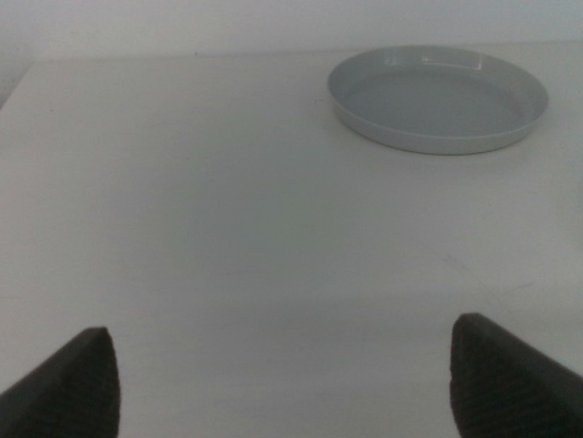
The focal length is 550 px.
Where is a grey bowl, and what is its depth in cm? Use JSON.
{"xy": [437, 99], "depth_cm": 50.0}
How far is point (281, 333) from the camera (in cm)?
28.7
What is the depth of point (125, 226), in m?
0.36
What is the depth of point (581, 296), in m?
0.30
